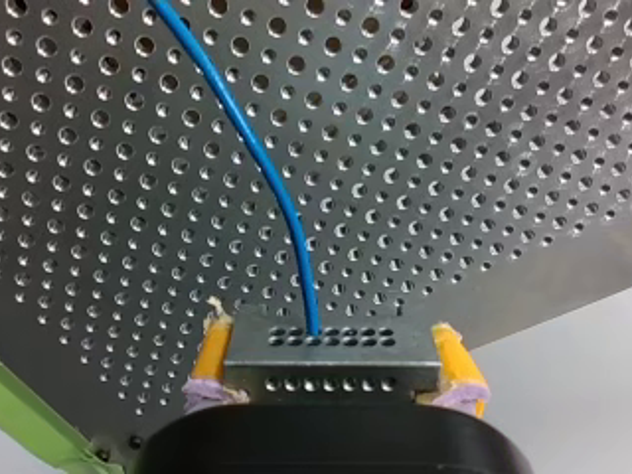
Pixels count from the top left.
Give me the difference in range between the spot at column 388, row 287 and the spot at column 559, row 105, the first being farther.
A: 5.9cm
B: 34.7cm
C: 19.2cm
D: 10.6cm
A
Farther one, the spot at column 603, row 160 or the spot at column 129, row 417?
A: the spot at column 129, row 417
B: the spot at column 603, row 160
A
Taking depth into account, what's the distance between the spot at column 129, row 417 and the spot at column 388, row 287?
A: 20.9cm
B: 30.2cm
A
What is the direct line distance between the spot at column 125, row 214 and the spot at column 14, row 265?
A: 4.6cm
B: 7.4cm
B
What's the z-distance of the spot at column 125, row 214 from the camera?
A: 33.4cm
B: 51.1cm
C: 21.7cm
D: 78.4cm
A
Estimate the distance that separates the spot at column 559, row 105 and the spot at column 443, row 301.
A: 3.0cm
B: 1.4cm
C: 14.1cm
D: 6.5cm
C
What is the distance between the camera and the spot at column 443, row 301?
A: 4.9cm
B: 39.2cm
C: 19.6cm
D: 9.8cm
B
What is the distance between the camera and the spot at column 14, row 265?
A: 54.2cm
B: 85.2cm
C: 34.5cm
D: 133.8cm
C
